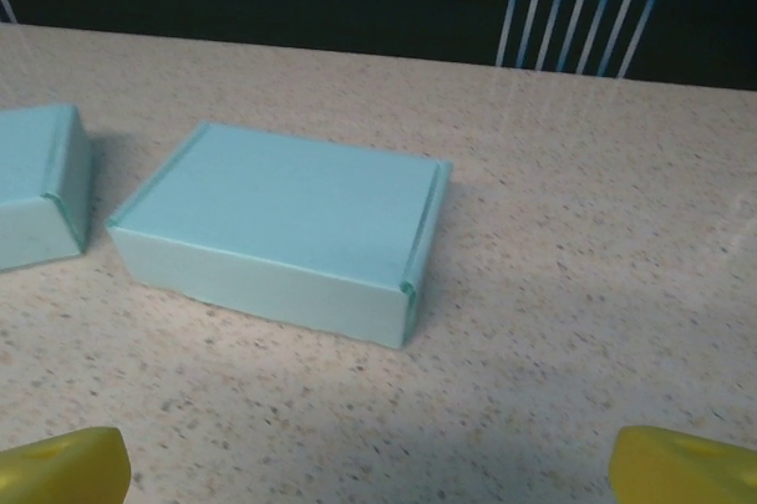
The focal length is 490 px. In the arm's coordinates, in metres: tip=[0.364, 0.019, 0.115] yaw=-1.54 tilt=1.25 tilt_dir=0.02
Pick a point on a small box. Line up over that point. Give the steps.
Small box: at (293, 229)
Where the gripper would land: below the image
Offset right in the image ≈ -0.031 m
Offset up in the image ≈ 0.137 m
Image right, in the arm's axes = (cos(yaw), sin(yaw)) = (cos(-1.54), sin(-1.54)) = (0.031, -1.000)
Image up, in the arm's axes = (-sin(yaw), cos(yaw)) = (1.000, 0.031)
Move = offset right · image right + offset up · image up = -0.031 · (0.031, -1.000) + 0.137 · (1.000, 0.031) = (0.136, 0.035) m
Target = tip + move = (0.364, 0.019) + (0.136, 0.035) = (0.500, 0.054) m
Distance to move = √(0.136² + 0.035²) = 0.140 m
Lined up already (within 0.02 m)? 0.140 ≥ 0.02, so no
